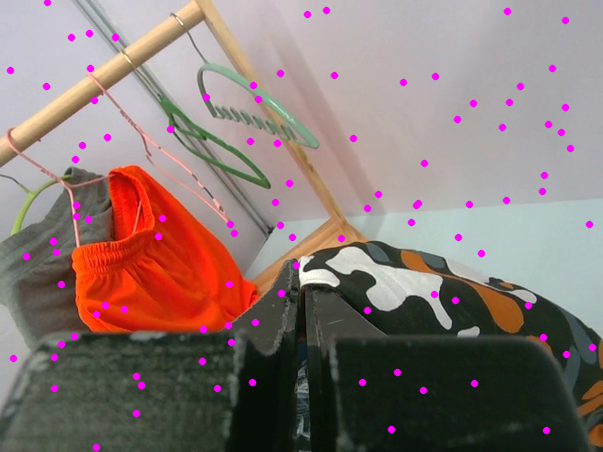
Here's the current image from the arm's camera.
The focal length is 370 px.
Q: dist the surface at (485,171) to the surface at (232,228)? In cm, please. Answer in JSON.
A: {"value_cm": 68.2}
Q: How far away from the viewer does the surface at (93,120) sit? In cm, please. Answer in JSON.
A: {"value_cm": 80.8}
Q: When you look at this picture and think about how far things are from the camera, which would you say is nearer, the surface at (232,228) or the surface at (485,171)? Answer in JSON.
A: {"value": "surface at (485,171)"}
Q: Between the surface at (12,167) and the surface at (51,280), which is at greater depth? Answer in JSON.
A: {"value": "surface at (12,167)"}
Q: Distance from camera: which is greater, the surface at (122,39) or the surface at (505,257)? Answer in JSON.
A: {"value": "surface at (122,39)"}
